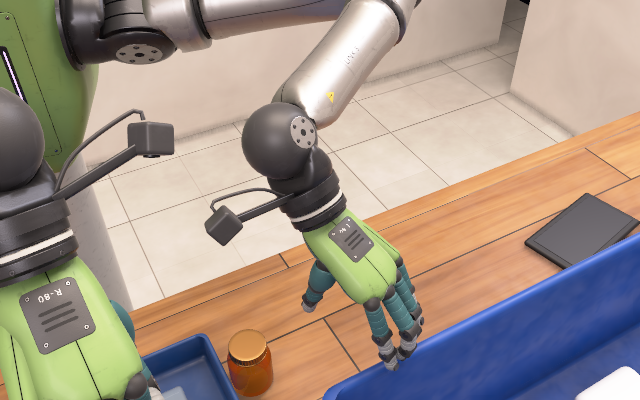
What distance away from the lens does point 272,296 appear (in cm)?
107.2

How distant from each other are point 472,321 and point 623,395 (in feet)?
1.061

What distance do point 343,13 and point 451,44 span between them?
269.8cm

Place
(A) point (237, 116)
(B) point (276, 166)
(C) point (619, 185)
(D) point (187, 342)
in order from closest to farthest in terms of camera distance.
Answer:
(B) point (276, 166) → (D) point (187, 342) → (C) point (619, 185) → (A) point (237, 116)

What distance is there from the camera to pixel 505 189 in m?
1.284

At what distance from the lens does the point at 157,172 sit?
2562 mm

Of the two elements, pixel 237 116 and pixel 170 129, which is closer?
pixel 170 129

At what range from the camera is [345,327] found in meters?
1.021

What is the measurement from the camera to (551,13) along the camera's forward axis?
8.588ft

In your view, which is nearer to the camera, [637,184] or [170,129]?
[170,129]

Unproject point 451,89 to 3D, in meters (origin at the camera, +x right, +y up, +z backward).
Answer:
(0.657, 0.552, -3.038)

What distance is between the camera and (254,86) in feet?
9.077

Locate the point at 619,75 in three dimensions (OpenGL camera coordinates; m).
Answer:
(1.191, 0.495, -2.418)

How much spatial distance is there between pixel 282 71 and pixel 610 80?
54.84 inches

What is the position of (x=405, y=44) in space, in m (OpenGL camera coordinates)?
(0.431, 0.784, -3.064)

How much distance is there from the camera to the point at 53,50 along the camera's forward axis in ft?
2.613

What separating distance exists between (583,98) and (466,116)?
0.509 meters

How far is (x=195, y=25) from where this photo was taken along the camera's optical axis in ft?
2.596

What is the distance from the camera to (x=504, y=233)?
118.6 cm

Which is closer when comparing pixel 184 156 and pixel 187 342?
pixel 187 342

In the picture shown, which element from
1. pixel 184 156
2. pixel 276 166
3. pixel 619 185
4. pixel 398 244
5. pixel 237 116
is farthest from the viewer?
pixel 237 116

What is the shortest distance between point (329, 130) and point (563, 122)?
3.487 feet

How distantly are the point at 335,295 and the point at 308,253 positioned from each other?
0.371ft
